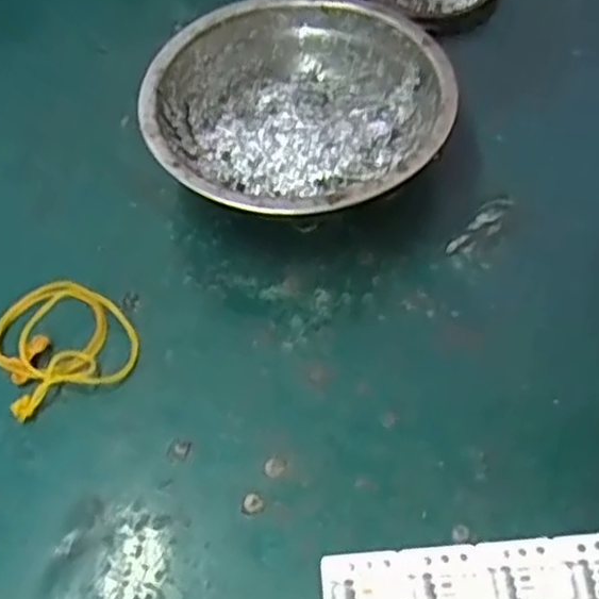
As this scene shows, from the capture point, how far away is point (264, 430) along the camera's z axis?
0.945 ft

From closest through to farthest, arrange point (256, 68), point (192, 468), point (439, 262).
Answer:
1. point (192, 468)
2. point (439, 262)
3. point (256, 68)

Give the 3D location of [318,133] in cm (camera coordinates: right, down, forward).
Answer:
(0.8, -7.1, 34.3)

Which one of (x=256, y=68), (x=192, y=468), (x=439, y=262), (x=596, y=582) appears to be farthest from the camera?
(x=256, y=68)

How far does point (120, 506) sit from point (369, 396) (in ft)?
0.32

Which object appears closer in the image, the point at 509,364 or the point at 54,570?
the point at 54,570

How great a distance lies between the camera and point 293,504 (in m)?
0.27

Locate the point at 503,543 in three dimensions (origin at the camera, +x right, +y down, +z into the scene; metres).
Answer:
(0.068, 0.081, 0.260)

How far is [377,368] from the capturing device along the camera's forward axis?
30.1 cm

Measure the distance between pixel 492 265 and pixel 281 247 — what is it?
0.09 meters

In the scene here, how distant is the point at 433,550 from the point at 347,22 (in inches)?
9.14

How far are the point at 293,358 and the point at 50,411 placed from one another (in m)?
0.09

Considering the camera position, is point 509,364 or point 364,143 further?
point 364,143

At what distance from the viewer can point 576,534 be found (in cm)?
26.1

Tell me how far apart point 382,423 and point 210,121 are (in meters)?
0.16

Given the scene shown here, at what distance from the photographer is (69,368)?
0.985 ft

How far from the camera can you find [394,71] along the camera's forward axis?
0.36 m

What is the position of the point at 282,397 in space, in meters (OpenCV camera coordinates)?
(-0.006, 0.037, 0.295)

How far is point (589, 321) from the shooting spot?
1.025 ft

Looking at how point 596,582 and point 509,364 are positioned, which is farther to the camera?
point 509,364

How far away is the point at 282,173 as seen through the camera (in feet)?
1.10

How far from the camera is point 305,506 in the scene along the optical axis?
272 millimetres

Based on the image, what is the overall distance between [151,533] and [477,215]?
0.19 metres
